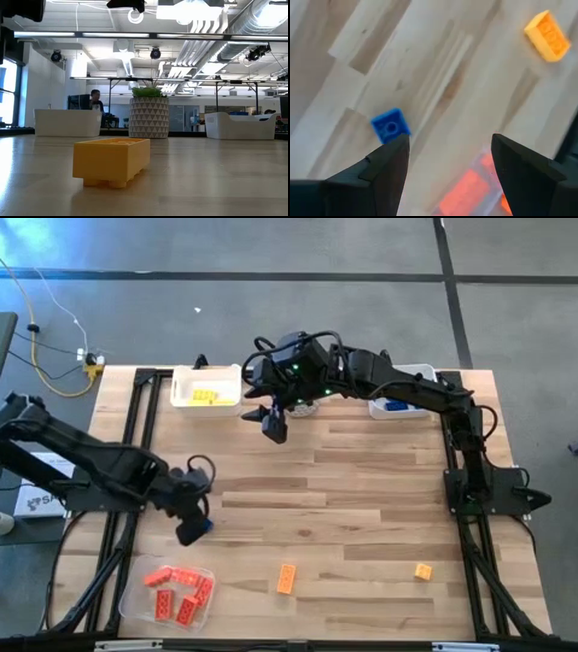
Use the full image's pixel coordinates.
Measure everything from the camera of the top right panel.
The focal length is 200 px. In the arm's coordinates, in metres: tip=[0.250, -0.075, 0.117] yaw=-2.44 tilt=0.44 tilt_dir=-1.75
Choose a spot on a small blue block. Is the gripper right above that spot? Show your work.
Small blue block: at (389, 126)
Going straight down, the gripper lands at: (407, 117)
Error right in the picture ≈ -0.022 m
Error up in the picture ≈ -0.008 m
Picture right, in the arm's axes = (cos(yaw), sin(yaw)) = (cos(-2.44), sin(-2.44)) = (-0.764, -0.645)
Picture up, in the arm's axes = (-sin(yaw), cos(yaw)) = (0.645, -0.764)
Move = error right · picture right + error up · picture up = -0.022 · (-0.764, -0.645) + (-0.008) · (0.645, -0.764) = (0.012, 0.020) m
Goal = tip + move = (0.250, -0.075) + (0.012, 0.020) = (0.262, -0.055) m
Length of the move = √(0.012² + 0.020²) = 0.023 m
Lined up (within 0.02 m)? 0.023 ≥ 0.02, so no
